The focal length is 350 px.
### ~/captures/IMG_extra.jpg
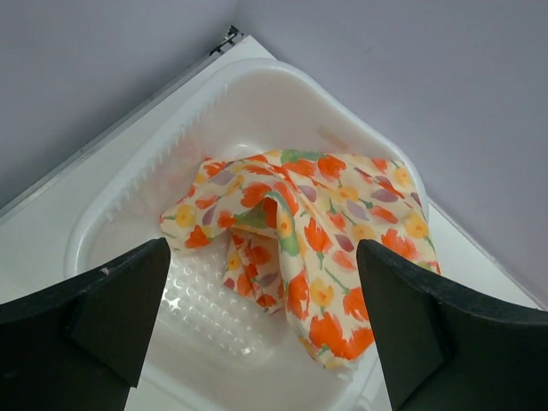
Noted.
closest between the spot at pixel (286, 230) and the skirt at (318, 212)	the spot at pixel (286, 230)
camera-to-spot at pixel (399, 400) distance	10.3 cm
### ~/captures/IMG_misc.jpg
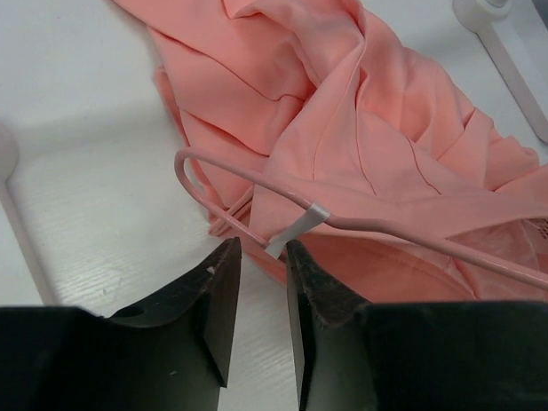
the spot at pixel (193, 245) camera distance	25.7 cm
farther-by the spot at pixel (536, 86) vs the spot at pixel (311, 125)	18.5 cm
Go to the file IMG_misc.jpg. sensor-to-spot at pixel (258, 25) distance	26.8 cm
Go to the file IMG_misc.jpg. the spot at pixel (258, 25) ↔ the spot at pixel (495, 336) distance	28.2 cm
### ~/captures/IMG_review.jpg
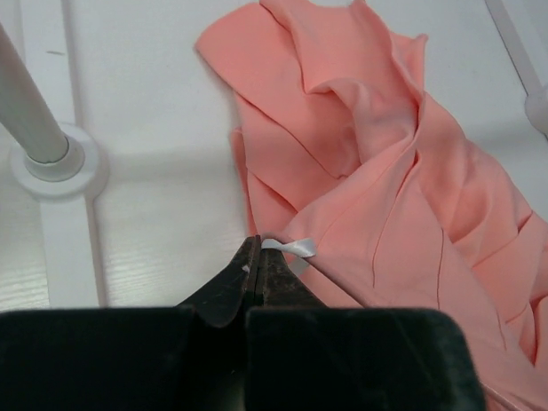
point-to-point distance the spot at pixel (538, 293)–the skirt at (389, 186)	21.3 cm
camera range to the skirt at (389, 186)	24.0 cm
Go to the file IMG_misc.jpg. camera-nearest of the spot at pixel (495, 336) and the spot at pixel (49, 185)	the spot at pixel (495, 336)
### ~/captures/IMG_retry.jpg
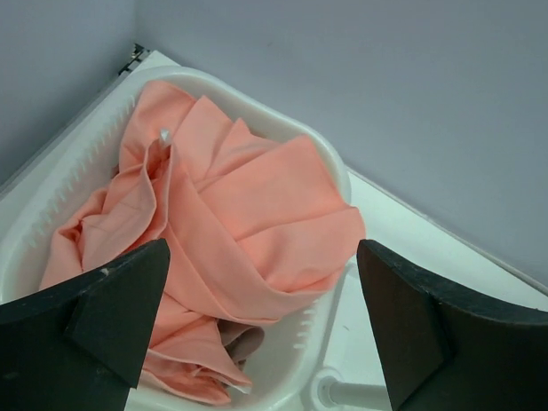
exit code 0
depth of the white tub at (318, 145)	44.0 cm
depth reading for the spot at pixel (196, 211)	34.4 cm
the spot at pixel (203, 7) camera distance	50.2 cm
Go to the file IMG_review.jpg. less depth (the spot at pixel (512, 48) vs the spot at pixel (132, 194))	the spot at pixel (132, 194)
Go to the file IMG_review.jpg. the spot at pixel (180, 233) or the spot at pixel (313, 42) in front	the spot at pixel (180, 233)
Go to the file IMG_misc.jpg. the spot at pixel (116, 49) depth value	27.5 cm
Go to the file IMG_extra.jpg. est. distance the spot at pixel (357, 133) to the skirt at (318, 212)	11.4 cm
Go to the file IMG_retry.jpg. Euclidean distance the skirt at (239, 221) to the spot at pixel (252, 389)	16.0 cm
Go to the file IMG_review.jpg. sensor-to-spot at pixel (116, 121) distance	28.3 cm
